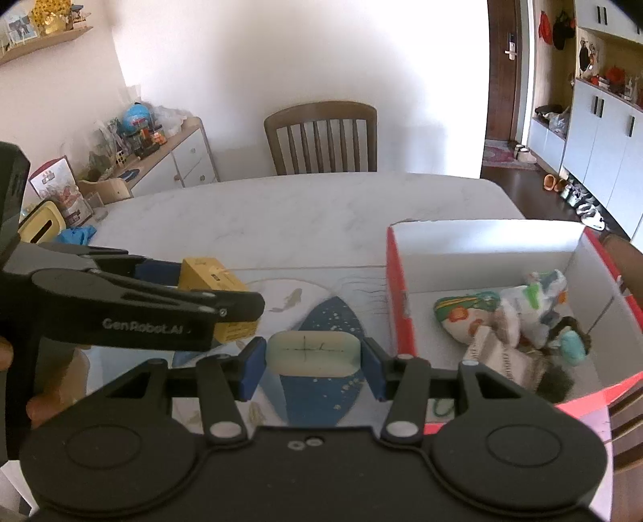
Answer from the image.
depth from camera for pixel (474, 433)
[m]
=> It's 0.051 meters away.
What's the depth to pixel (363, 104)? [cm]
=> Depth: 102.5 centimeters.
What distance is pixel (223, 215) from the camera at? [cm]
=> Close to 58.1 centimeters.
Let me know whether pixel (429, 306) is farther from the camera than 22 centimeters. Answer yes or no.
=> yes
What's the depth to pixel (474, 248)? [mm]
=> I'd say 319 millimeters.
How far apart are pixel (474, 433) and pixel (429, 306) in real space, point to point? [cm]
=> It comes to 32.3 centimeters.
